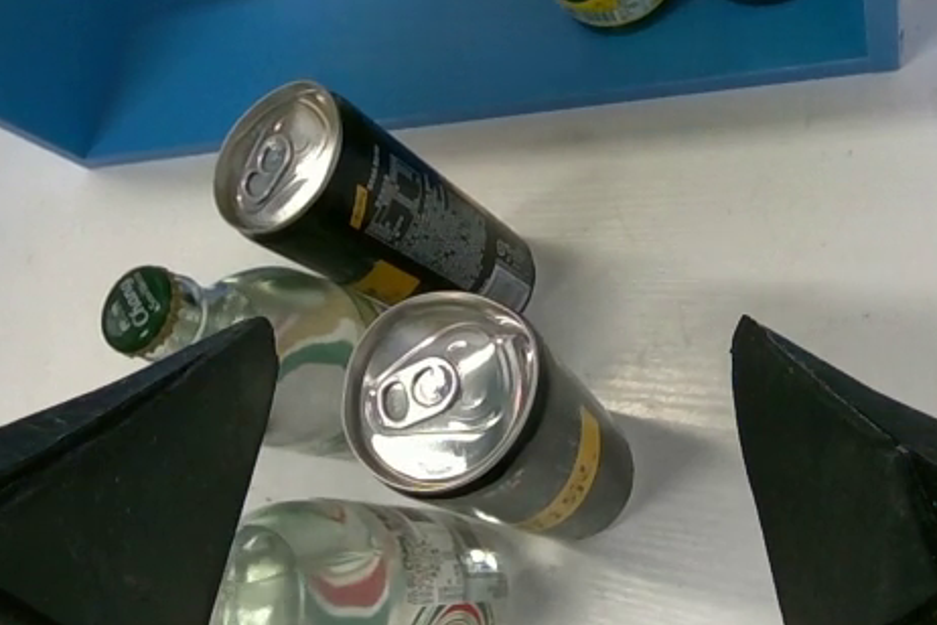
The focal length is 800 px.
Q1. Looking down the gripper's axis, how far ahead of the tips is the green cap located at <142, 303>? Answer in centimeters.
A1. 5.3 centimeters

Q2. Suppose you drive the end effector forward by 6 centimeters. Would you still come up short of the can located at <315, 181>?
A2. yes

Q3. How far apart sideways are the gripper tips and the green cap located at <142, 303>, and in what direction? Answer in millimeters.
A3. left: 108 millimeters

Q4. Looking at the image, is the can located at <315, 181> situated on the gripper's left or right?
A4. left

